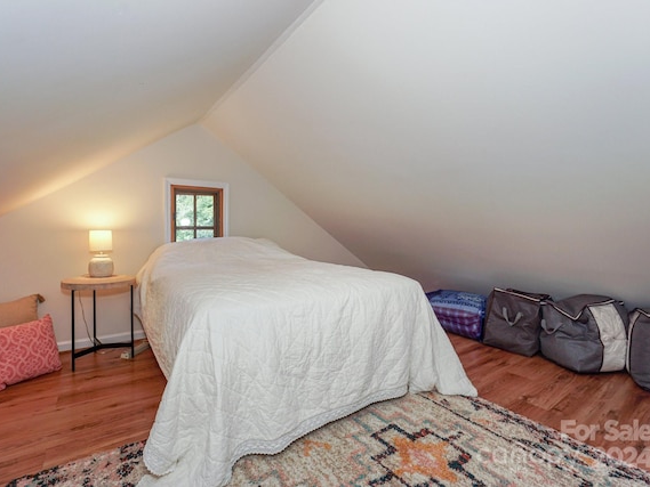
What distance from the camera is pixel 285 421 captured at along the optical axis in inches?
60.8

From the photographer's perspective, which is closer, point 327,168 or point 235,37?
point 235,37

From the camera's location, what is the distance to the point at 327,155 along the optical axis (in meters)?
2.78

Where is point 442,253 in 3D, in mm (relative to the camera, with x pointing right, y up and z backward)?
(1206, -106, -3464)

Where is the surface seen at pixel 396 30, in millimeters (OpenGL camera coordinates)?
(322, 963, -1508)

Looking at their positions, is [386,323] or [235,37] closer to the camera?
[235,37]

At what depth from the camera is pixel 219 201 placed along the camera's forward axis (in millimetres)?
3557

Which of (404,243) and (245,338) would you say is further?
(404,243)

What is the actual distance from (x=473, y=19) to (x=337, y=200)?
220 cm

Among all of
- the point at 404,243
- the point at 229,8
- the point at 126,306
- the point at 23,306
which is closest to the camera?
the point at 229,8

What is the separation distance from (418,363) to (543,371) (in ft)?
3.98

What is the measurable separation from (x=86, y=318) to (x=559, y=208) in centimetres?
373

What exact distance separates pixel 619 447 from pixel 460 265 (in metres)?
1.96

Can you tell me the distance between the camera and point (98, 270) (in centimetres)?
260

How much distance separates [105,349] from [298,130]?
2.48 metres

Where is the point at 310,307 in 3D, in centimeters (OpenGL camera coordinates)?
(-8, -32, -167)

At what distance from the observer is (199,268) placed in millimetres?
2518

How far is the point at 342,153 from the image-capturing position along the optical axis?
8.68 ft

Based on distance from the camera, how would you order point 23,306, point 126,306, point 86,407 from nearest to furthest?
point 86,407
point 23,306
point 126,306

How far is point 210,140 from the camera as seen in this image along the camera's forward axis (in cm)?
343

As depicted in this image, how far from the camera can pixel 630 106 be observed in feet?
4.66

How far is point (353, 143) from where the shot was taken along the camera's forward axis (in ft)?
8.05

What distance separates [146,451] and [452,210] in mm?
2453
